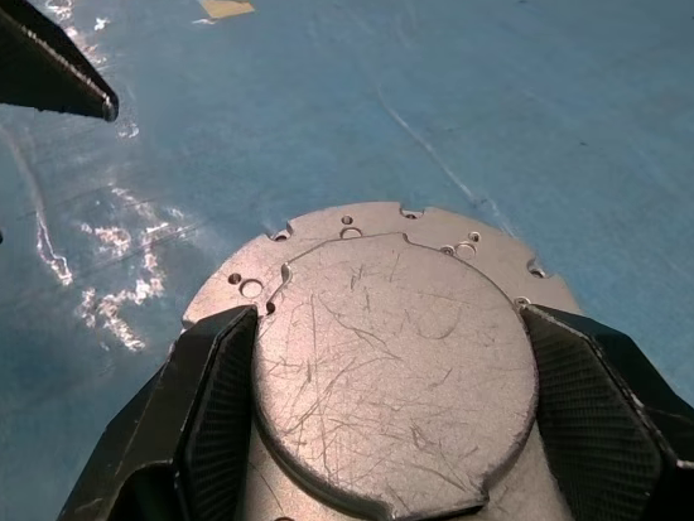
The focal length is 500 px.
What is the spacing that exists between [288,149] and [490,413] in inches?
6.21

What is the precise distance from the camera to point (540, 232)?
18.5 centimetres

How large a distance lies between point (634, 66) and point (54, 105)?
0.27m

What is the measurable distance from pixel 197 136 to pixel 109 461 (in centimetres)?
18.2

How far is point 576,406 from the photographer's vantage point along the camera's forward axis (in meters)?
0.08

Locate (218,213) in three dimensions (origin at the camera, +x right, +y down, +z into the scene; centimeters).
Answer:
(-4.9, -1.8, 19.0)

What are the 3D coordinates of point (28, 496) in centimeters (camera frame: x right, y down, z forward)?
(-8.1, 6.0, 12.2)

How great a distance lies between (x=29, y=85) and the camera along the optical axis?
0.335 feet

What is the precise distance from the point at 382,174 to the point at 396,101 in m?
0.05

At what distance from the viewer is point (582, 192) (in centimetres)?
19.9

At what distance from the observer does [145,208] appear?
0.19 meters

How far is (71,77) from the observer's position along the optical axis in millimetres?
99

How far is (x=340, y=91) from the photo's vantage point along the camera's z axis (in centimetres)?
24.4

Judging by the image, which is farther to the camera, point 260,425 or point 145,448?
point 260,425

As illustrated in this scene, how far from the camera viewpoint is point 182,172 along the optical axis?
0.20m

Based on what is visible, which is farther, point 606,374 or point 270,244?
point 270,244

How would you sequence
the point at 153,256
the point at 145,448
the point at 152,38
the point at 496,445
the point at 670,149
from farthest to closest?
1. the point at 152,38
2. the point at 670,149
3. the point at 153,256
4. the point at 496,445
5. the point at 145,448
